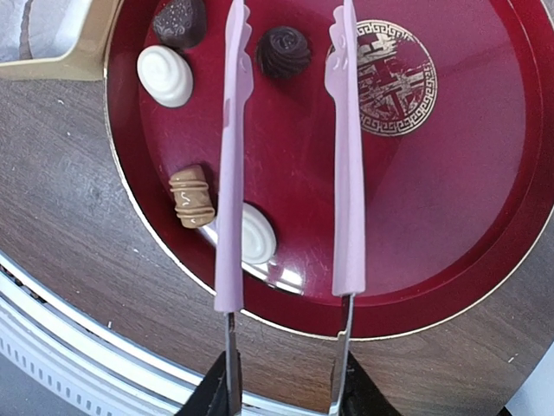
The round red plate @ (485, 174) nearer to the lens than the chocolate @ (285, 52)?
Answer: nope
